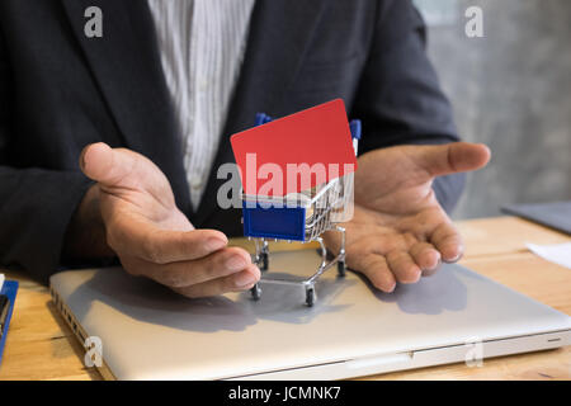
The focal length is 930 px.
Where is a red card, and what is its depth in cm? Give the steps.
Pixel: (296, 151)
Opposite edges: (240, 170), (350, 133)
Size in pixels = √((350 - 240)² + (170 - 133)²) = 116 px
Actual size ≈ 7.9 cm
Depth = focal length · actual size / size in pixels = 930 · 7.9 / 116 = 63.3 cm
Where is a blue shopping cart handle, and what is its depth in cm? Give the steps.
Pixel: (352, 124)
Opposite edges: (256, 118), (360, 128)
Size in pixels = √((360 - 256)² + (128 - 118)²) = 104 px
Actual size ≈ 8.2 cm
Depth = focal length · actual size / size in pixels = 930 · 8.2 / 104 = 73.3 cm
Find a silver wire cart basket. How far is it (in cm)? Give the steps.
Pixel: (301, 223)
Opposite edges: (253, 297), (359, 122)
Size in pixels = √((359 - 253)² + (297 - 122)²) = 205 px
Actual size ≈ 14.4 cm
Depth = focal length · actual size / size in pixels = 930 · 14.4 / 205 = 65.3 cm
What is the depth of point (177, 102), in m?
0.98
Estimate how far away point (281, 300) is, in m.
0.68
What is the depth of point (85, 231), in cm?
84.6
